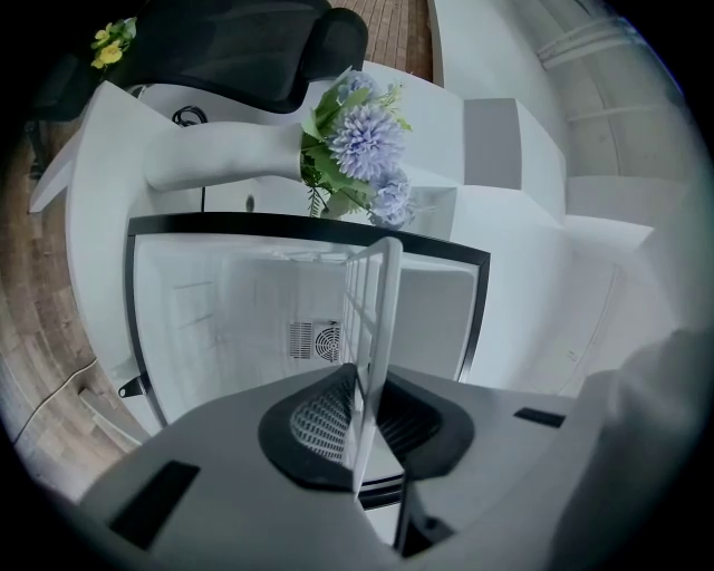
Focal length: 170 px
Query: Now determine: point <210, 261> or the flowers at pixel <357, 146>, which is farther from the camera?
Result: Point <210, 261>.
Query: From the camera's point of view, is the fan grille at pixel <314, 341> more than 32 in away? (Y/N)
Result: N.
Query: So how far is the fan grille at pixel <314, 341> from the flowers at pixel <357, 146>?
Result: Approx. 13.9 in.
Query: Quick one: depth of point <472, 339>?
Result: Approx. 7.3 in.
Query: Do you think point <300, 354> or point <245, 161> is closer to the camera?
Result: Point <245, 161>.
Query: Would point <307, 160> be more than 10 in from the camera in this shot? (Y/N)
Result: N.
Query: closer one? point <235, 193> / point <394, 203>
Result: Point <394, 203>.
